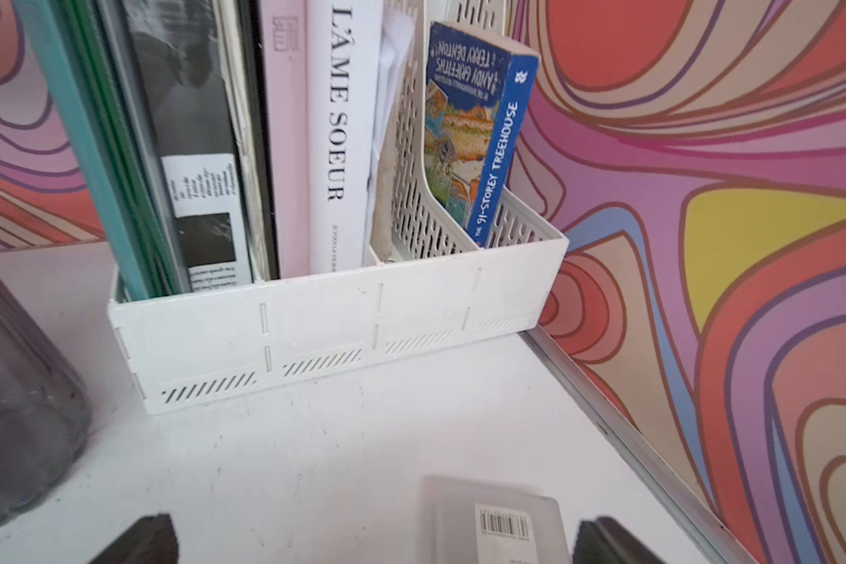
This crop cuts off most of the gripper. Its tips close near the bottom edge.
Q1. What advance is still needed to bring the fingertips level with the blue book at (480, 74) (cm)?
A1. 30.7 cm

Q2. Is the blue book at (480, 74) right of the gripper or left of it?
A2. right

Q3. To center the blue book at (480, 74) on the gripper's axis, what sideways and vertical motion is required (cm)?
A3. right by 7.3 cm and up by 9.3 cm

